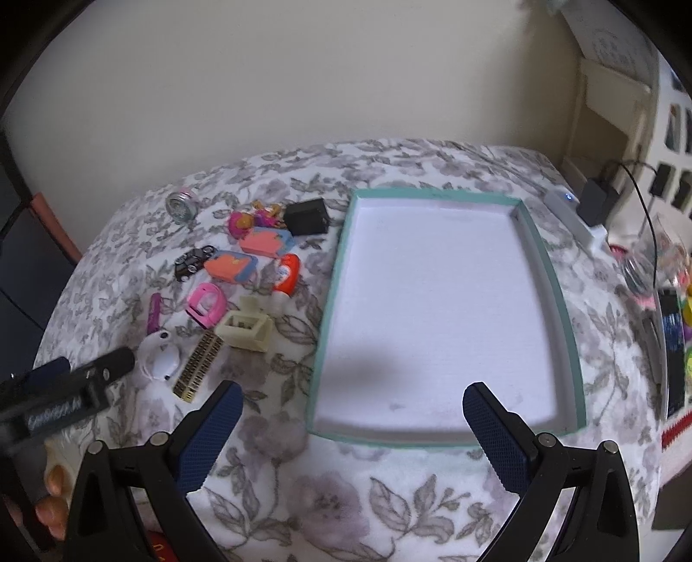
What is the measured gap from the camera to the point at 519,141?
1.402 feet

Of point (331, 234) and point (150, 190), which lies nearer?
point (331, 234)

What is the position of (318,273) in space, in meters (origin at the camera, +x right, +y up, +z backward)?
(-0.037, 0.035, -0.299)

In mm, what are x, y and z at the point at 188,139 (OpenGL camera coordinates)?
(-418, 428, -493)

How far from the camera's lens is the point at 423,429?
7.57 inches

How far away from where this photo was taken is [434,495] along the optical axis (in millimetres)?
160

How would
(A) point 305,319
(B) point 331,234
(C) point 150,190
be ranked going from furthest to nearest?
(C) point 150,190 > (B) point 331,234 > (A) point 305,319

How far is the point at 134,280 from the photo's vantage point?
0.357 metres

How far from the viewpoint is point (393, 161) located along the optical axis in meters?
0.419

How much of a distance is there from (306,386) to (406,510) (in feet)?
0.456

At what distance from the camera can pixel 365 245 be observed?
307 millimetres

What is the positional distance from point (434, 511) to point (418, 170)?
45.3cm

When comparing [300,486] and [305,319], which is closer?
[300,486]

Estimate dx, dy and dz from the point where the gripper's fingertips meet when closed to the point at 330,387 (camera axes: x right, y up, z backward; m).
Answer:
(-0.019, -0.035, -0.094)

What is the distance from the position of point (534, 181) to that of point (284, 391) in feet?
1.633

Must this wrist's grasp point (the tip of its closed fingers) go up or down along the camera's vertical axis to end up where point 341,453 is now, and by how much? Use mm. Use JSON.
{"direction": "down", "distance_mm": 83}

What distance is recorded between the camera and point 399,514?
0.510 ft

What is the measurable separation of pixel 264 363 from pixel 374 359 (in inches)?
4.19

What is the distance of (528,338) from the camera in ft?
0.708

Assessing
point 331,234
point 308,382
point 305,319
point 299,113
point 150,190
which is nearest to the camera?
point 308,382

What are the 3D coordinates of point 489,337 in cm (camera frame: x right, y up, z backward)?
(13.0, -3.0, -22.5)

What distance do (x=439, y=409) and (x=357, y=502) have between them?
10.1cm

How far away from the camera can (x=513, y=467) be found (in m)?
0.060

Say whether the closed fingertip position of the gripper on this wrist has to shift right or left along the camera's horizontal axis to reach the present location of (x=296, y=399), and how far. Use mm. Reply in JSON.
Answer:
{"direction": "left", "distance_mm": 50}

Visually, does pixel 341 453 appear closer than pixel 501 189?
Yes

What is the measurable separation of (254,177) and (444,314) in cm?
44.3

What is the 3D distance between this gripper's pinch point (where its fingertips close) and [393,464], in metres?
0.107
